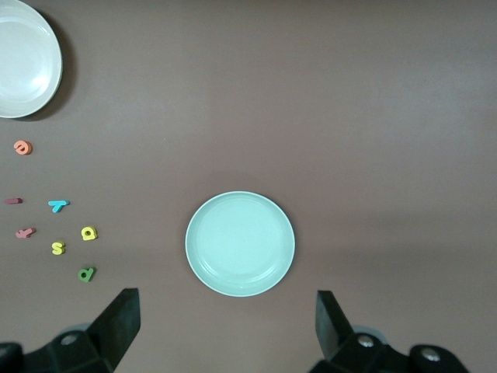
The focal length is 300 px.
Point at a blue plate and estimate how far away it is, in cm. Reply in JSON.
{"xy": [241, 238], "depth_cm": 56.2}
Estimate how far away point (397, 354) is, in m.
0.105
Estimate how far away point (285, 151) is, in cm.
54.4
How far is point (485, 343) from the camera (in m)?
0.573
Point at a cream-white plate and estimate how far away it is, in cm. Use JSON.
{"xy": [29, 50], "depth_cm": 53.0}
